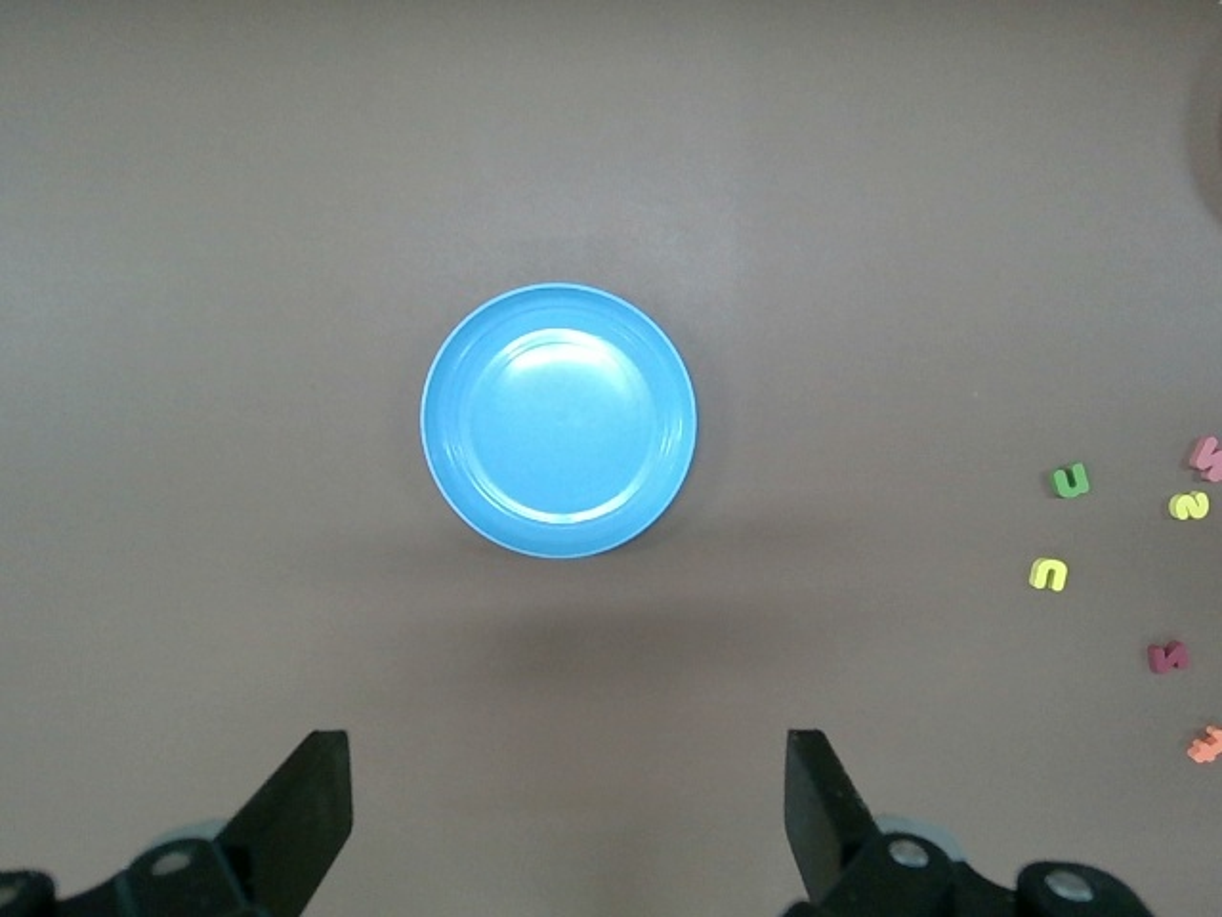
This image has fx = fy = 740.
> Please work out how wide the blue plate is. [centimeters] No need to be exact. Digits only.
20
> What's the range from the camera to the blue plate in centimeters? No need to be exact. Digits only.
55
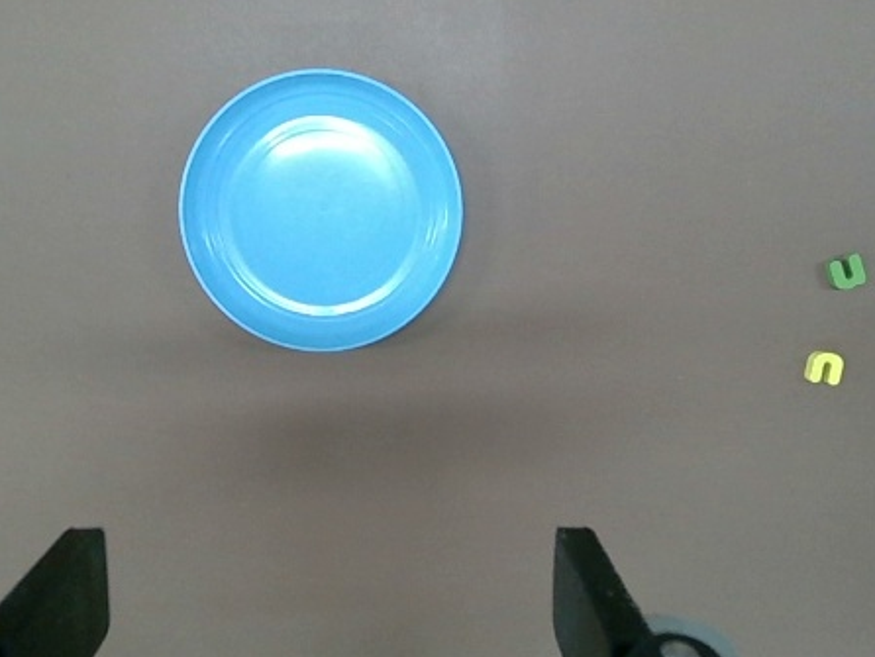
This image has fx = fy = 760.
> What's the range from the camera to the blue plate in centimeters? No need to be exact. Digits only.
55
